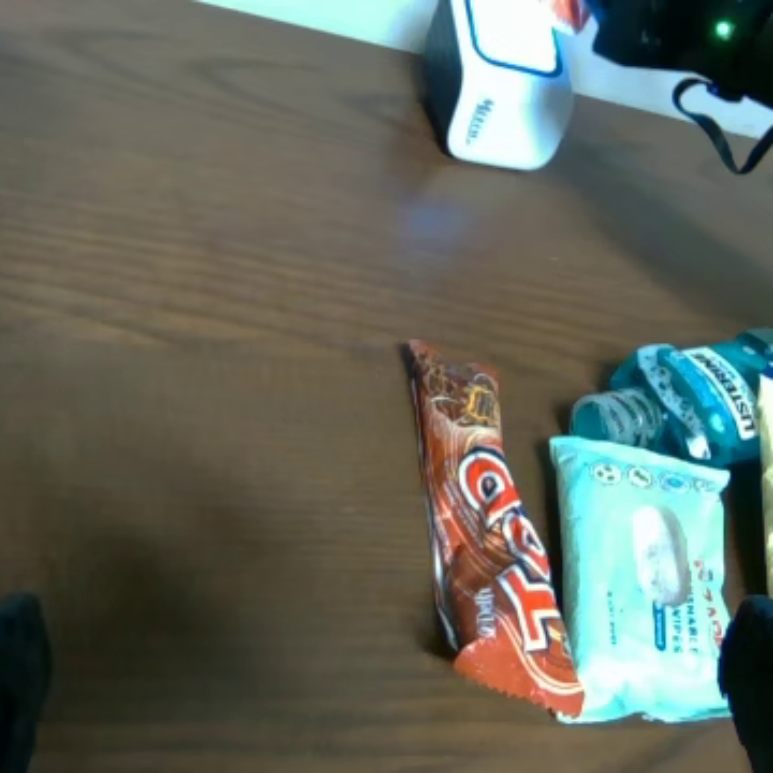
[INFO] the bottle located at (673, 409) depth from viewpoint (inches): 14
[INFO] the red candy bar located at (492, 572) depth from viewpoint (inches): 11
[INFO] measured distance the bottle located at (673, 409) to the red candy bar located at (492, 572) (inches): 6
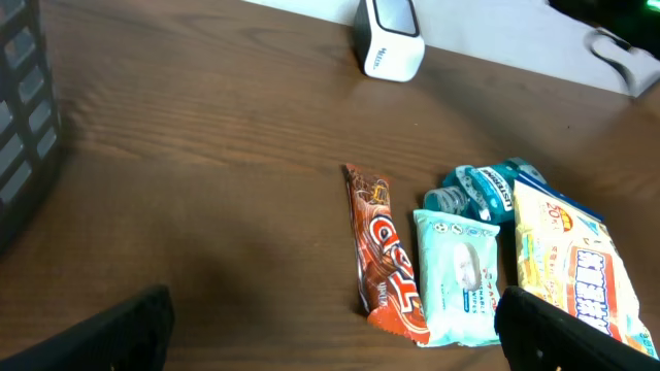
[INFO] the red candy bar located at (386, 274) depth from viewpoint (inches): 11
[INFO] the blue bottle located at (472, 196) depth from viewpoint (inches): 14
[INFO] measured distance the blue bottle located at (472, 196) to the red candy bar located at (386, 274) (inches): 6
